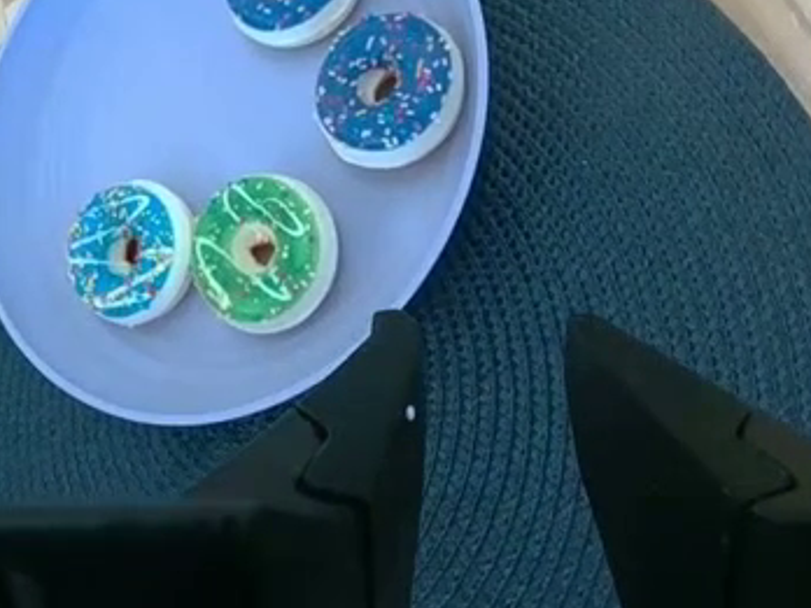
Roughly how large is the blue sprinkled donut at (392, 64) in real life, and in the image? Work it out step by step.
Actual size ≈ 4.8 cm
Edges: (391, 15), (391, 166)
Size in pixels = 166 - 15 = 151 px
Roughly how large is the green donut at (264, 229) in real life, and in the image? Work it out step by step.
Actual size ≈ 4.8 cm
Edges: (265, 175), (265, 331)
Size in pixels = 331 - 175 = 156 px
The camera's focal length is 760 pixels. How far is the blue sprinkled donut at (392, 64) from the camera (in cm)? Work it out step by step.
Distance from the camera = focal length · actual size / size in pixels = 760 · 4.8 / 151 = 24.2 cm
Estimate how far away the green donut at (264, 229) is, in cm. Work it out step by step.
Distance from the camera = focal length · actual size / size in pixels = 760 · 4.8 / 156 = 23.4 cm
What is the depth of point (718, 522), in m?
0.06
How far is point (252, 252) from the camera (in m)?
0.24
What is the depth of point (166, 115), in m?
0.27
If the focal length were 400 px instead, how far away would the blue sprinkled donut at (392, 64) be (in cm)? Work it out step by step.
Distance from the camera = focal length · actual size / size in pixels = 400 · 4.8 / 151 = 12.7 cm
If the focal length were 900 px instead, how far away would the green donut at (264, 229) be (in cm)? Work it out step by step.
Distance from the camera = focal length · actual size / size in pixels = 900 · 4.8 / 156 = 27.7 cm
